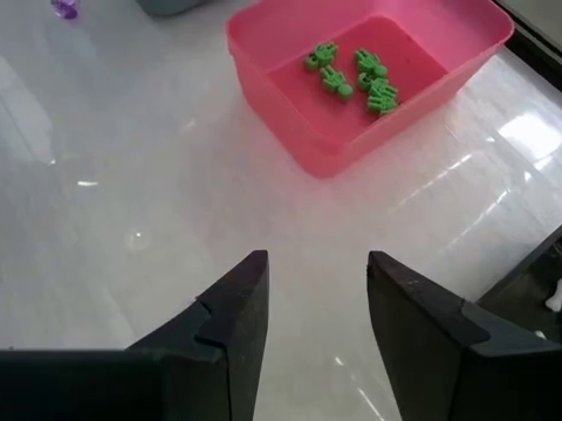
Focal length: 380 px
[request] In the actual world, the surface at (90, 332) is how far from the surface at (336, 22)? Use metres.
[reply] 0.309 m.
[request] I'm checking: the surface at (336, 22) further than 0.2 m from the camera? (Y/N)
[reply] Y.
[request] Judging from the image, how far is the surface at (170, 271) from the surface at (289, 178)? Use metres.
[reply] 0.110 m.
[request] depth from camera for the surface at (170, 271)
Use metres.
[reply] 0.261 m.
